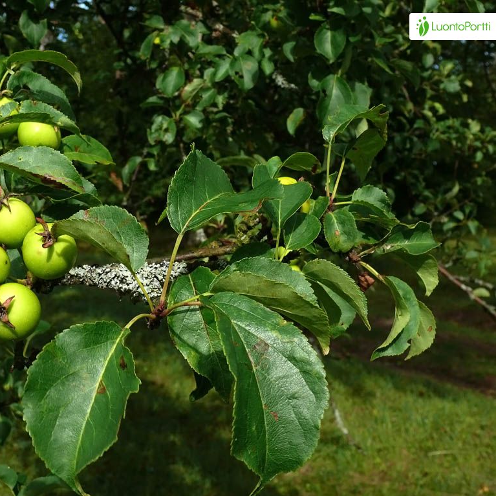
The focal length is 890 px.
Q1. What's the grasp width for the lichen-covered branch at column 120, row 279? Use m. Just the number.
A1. 0.016

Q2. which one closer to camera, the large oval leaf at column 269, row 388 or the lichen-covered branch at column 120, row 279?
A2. large oval leaf

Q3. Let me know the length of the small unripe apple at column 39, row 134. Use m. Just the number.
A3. 0.023

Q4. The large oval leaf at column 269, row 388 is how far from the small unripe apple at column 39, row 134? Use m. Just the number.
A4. 0.202

